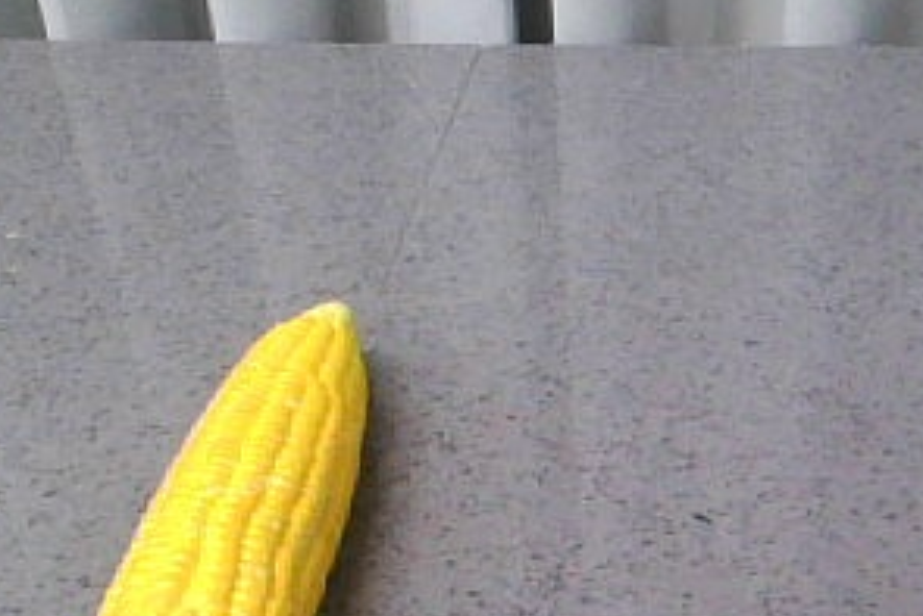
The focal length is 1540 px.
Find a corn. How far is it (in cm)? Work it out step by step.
Position in the image: (214, 598)
Endpoints: (163, 482), (330, 561)
Size in pixels = √((330 - 163)² + (561 - 482)²) = 185 px
Physical size ≈ 4.7 cm
Distance from the camera = focal length · physical size / size in pixels = 1540 · 4.7 / 185 = 39.1 cm
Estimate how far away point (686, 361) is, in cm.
51.8
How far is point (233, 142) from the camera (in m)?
0.67
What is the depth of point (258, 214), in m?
0.61
